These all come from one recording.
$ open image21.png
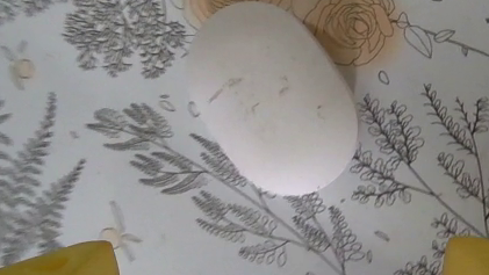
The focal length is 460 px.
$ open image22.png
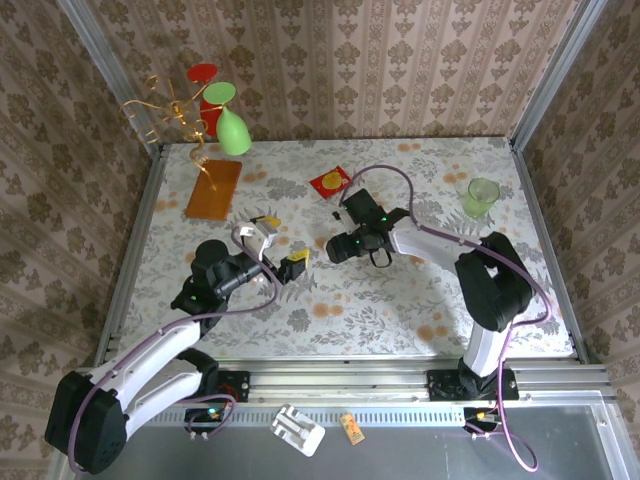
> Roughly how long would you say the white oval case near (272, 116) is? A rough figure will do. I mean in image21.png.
6 cm
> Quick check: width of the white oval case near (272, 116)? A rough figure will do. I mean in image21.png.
4 cm
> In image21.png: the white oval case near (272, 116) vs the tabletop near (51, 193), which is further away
the tabletop
